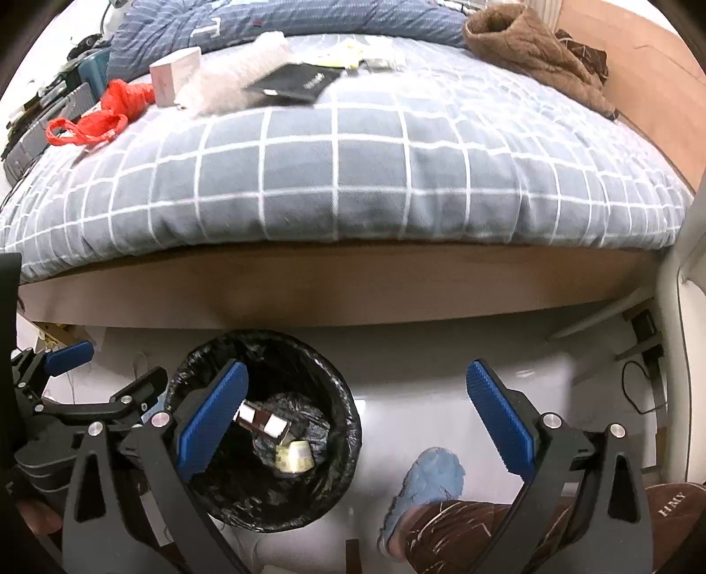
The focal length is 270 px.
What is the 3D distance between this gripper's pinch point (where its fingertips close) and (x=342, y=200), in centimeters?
10.3

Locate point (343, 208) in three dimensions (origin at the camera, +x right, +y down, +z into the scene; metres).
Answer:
(-0.011, -0.052, 0.173)

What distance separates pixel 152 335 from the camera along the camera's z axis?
59.0cm

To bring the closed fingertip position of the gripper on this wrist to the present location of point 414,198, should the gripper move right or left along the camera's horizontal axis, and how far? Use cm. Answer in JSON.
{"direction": "right", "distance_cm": 3.7}

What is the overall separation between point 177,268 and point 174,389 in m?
0.196

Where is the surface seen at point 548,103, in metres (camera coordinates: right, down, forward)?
(0.316, -0.308, 0.290)

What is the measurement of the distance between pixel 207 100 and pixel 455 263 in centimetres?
27.7

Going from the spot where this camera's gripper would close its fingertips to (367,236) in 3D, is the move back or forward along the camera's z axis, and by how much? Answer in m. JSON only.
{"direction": "forward", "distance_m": 0.069}

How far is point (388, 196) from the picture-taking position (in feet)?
0.572

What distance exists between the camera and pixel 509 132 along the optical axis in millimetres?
191

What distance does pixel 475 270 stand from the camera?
27.4 cm

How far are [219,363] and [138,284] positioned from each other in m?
0.175

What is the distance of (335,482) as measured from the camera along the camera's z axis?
10.63 inches

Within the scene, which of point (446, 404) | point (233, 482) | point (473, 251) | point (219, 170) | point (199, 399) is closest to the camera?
point (199, 399)

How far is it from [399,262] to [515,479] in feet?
2.023

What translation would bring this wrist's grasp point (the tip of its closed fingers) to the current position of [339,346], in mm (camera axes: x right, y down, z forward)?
(-47, 98, 481)

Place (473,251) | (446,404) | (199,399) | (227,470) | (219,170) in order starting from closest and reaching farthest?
(199,399)
(219,170)
(473,251)
(227,470)
(446,404)

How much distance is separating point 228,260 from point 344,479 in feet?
0.900

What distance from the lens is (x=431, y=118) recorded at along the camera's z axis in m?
0.180

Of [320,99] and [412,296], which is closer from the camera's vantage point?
[320,99]

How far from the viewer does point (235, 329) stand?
370 millimetres

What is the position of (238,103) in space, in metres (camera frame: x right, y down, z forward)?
(-0.098, -0.148, 0.166)

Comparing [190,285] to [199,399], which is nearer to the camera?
[199,399]

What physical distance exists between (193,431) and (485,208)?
214mm

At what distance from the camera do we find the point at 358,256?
0.797 feet

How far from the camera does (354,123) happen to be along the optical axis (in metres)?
0.165

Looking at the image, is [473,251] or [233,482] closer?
[473,251]
